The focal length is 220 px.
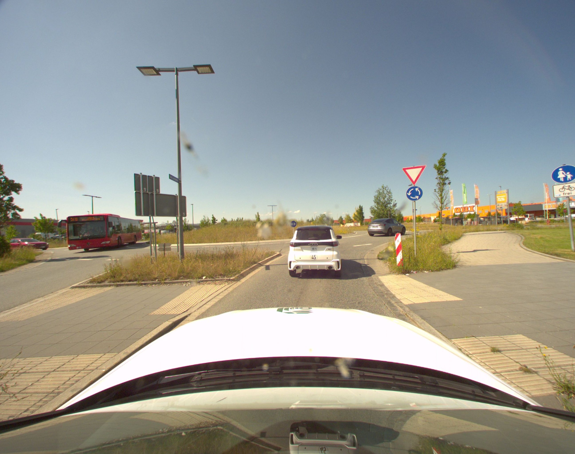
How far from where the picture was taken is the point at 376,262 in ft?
26.3

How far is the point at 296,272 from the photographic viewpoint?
6035 mm

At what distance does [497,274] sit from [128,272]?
401 inches

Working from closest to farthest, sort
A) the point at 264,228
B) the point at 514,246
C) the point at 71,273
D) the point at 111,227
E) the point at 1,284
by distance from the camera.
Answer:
the point at 1,284, the point at 71,273, the point at 514,246, the point at 111,227, the point at 264,228

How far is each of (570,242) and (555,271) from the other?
6725 mm

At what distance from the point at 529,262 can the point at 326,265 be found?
597cm

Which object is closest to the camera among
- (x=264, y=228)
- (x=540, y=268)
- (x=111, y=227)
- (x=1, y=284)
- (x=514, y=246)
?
(x=540, y=268)

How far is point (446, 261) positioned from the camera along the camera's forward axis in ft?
22.1

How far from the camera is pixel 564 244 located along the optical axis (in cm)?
846

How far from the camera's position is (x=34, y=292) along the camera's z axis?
5.57 metres

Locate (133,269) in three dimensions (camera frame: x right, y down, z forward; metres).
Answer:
(-4.87, 1.33, 6.64)

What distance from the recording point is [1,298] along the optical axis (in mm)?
5138

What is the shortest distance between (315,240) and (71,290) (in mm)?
6512

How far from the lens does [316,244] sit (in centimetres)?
597

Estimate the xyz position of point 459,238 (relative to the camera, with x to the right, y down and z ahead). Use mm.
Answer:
(10905, 831, 13923)

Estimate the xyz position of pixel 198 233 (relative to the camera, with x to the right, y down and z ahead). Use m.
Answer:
(-10.05, 0.81, 23.27)

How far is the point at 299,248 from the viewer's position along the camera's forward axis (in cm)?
612

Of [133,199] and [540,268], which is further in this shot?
[133,199]

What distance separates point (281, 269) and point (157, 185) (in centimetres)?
592

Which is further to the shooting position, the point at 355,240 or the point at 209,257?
the point at 355,240

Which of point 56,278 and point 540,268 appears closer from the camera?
point 540,268

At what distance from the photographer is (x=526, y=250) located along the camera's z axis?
26.6 feet

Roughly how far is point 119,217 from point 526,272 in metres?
27.1
